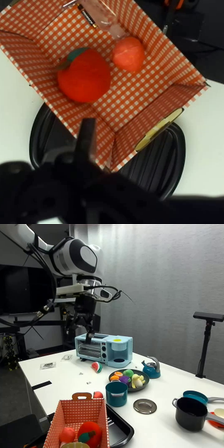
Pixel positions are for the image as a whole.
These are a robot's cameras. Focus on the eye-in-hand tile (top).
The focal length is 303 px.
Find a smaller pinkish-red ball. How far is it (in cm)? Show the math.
Location: (129, 53)
Endpoints: (123, 70), (135, 37)
Size in pixels = sqrt((135 - 123)**2 + (70 - 37)**2) = 35 px
Physical size ~ 5.2 cm
Depth = focal length * physical size / size in pixels = 303 * 5.2 / 35 = 45.0 cm
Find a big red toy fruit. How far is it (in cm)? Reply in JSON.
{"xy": [85, 76], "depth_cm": 42.9}
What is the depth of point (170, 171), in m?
0.499
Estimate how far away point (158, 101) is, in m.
0.472
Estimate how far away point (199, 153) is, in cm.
51.7
